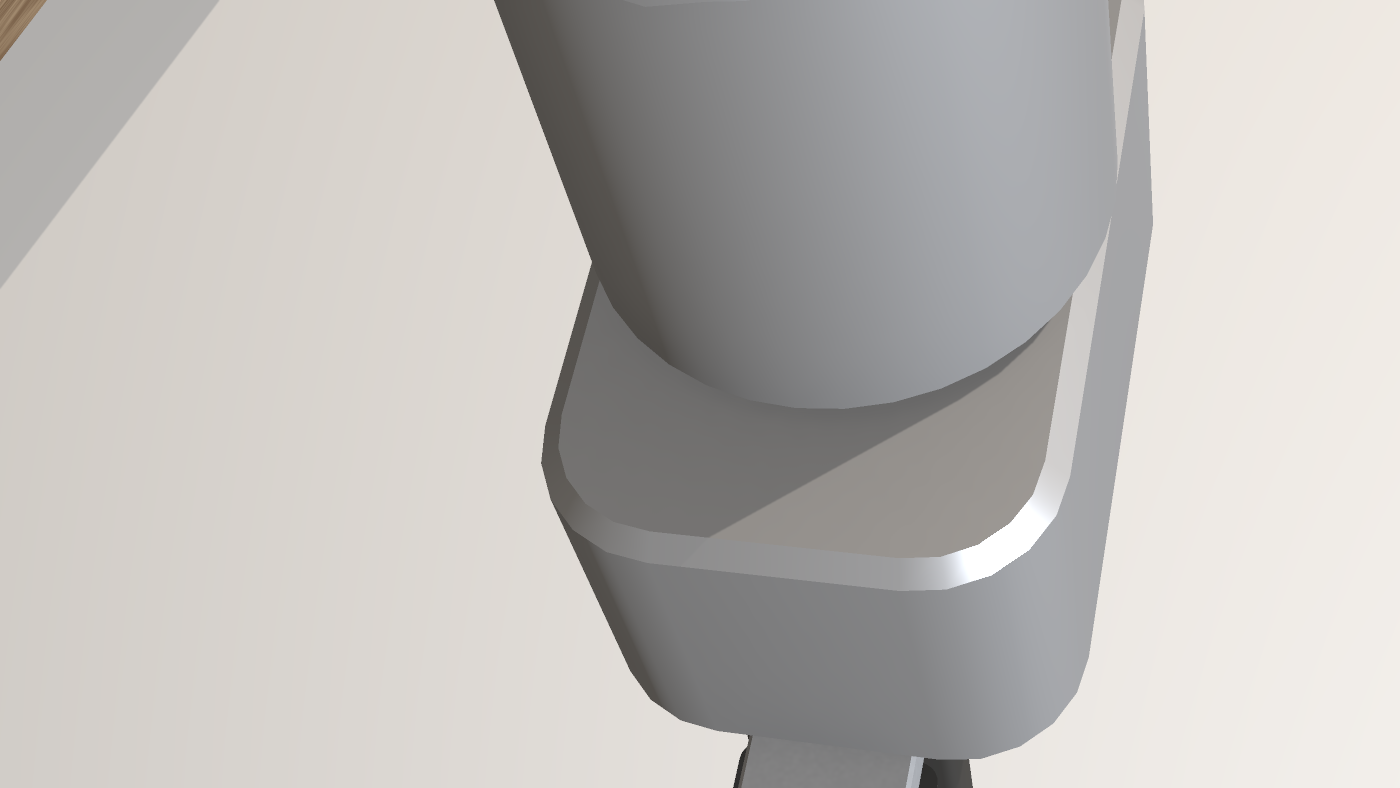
For this image, determine the depth of the spot at [860, 713]. (Unit: m) Reply in plain English.
Answer:
Around 0.3 metres.
Determine whether the spot at [854, 695] or the spot at [384, 166] is closer to the camera. Reply in plain English.
Answer:
I'd say the spot at [854, 695].
I need to know which is nearer the camera, the spot at [806, 472] or the spot at [735, 746]. Reply in plain English.
Answer:
The spot at [806, 472] sits closer.
Kindly provide the distance between the spot at [372, 475] and the spot at [806, 472]. (Unit: m) Reply in plain English.
Answer:
My estimate is 1.2 metres.
Compute the norm of the vector from the spot at [384, 166] to the spot at [860, 713]. (Unit: m) Reply in plain English.
Answer:
1.2 metres
